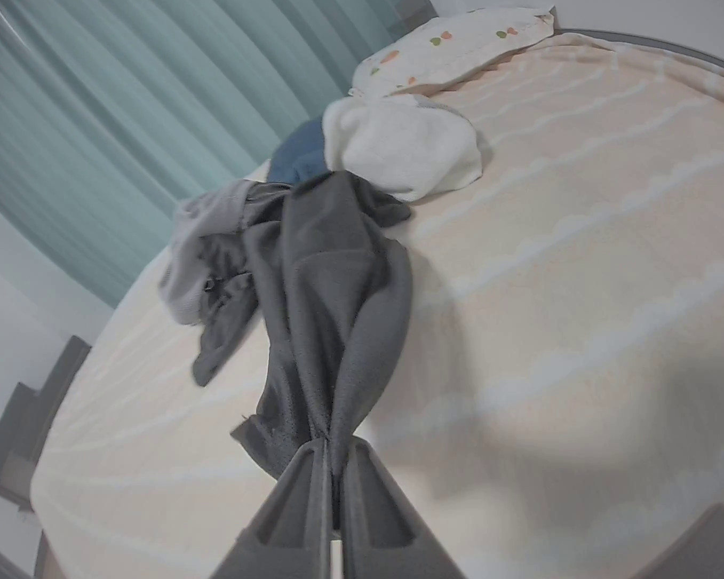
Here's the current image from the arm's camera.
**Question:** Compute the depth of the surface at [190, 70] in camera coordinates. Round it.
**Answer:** 99 cm

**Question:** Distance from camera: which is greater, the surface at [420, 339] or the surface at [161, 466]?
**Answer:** the surface at [161, 466]

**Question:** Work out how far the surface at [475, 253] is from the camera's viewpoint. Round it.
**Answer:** 19 cm

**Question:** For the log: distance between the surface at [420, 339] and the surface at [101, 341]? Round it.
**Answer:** 139 cm

